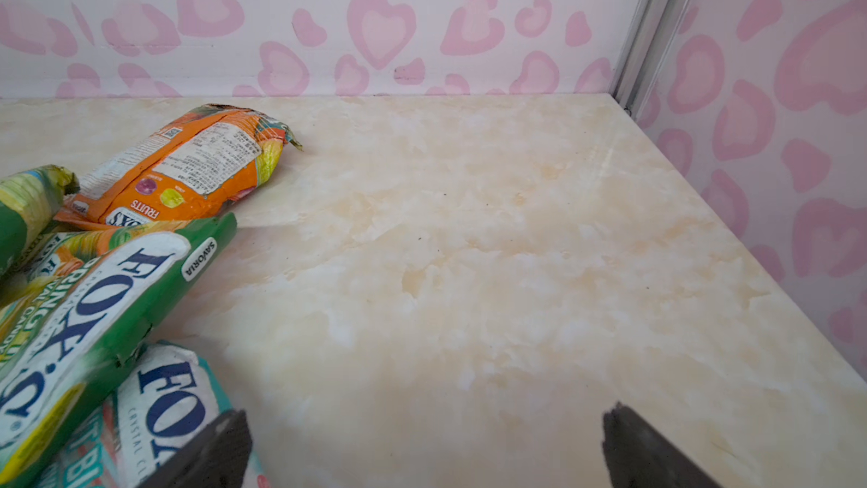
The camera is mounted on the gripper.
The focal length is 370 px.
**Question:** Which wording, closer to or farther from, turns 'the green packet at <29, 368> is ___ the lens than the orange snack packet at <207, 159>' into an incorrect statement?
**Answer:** Farther from.

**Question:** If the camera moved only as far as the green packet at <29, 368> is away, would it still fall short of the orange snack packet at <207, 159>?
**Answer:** Yes.

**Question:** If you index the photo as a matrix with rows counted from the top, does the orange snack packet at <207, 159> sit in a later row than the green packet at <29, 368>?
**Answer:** No.

